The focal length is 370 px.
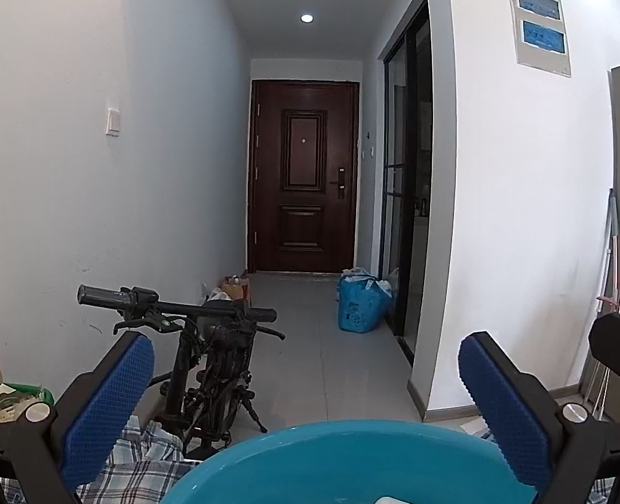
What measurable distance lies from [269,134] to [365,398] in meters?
3.033

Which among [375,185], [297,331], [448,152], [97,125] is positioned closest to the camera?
[97,125]

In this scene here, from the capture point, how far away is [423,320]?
1.724m

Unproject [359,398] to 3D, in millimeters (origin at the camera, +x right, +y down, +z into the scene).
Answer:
(261, 769, 1815)

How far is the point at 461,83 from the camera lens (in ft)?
4.211

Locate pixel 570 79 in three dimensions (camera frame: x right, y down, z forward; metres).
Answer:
(1.222, -0.777, 1.254)

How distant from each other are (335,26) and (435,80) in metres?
1.785

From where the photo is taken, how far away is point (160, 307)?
65.3 cm

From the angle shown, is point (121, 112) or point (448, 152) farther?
point (448, 152)

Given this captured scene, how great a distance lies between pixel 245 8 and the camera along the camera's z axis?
2.423 meters

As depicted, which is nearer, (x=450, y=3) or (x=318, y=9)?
(x=450, y=3)

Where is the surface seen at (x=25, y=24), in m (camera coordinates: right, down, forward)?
(-0.663, -0.513, 0.532)

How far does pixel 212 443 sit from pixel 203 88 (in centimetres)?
196.6

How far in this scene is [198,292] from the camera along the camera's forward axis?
7.451ft

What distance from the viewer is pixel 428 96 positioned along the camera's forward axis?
6.578ft

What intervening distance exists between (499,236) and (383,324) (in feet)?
5.017

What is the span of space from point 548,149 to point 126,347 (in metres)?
1.719

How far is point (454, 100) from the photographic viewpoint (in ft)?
4.323

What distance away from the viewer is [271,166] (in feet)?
13.025

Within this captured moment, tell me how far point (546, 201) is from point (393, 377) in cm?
126.7

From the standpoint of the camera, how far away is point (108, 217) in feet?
3.667

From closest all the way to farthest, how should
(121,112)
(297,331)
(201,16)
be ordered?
(121,112) → (201,16) → (297,331)
